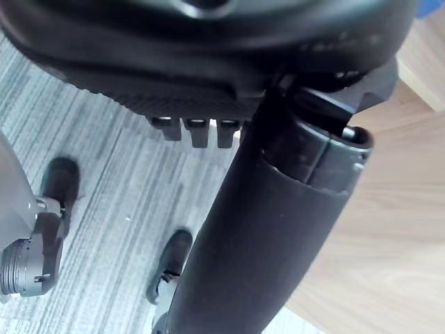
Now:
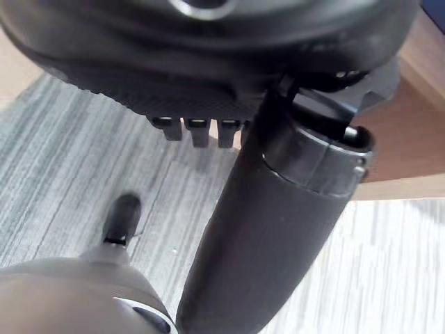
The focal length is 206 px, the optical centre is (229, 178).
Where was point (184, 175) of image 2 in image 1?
[137, 143]
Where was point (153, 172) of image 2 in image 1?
[102, 138]
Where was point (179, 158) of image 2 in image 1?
[131, 125]
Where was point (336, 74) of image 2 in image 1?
on the gripper
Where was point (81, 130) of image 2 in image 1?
[21, 94]
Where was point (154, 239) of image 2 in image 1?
[105, 207]
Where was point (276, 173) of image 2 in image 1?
moved
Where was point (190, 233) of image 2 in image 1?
[145, 202]
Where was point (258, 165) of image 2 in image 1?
on the gripper
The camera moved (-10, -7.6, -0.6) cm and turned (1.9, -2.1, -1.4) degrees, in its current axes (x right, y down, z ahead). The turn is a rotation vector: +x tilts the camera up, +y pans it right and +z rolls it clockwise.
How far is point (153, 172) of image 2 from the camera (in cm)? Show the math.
In image 1: (102, 138)
Lens distortion: small
With the camera's turn undone = (102, 138) rotated by (-1.9, 2.1, 1.4) degrees = (114, 143)
Parallax in x = 114 - 153 = -39 px
Pixels from centre = 114 - 229 = -115 px
Depth = (focal length · move right - pixels from centre · move ahead) / parallax = (206 · (-10) - (-115) · (-0.6)) / (-39) = (-2060 - 69) / (-39) = -2129 / (-39) = 54.6 cm
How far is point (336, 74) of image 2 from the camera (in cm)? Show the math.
In image 1: it moves with the camera, so can't triangulate
Depth by eye ≈ 4.8 cm
